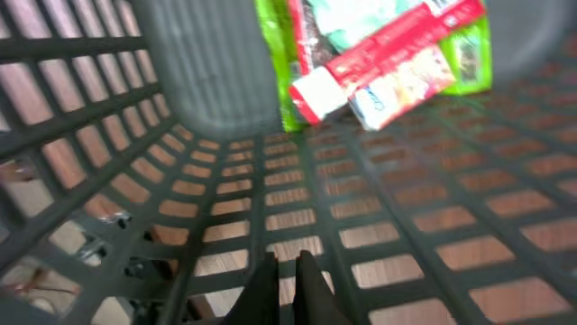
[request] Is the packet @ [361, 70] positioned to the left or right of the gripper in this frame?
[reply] right
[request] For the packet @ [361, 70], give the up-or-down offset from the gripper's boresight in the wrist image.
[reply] 0.041 metres up
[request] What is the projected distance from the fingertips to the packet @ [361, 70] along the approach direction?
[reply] around 0.139 metres
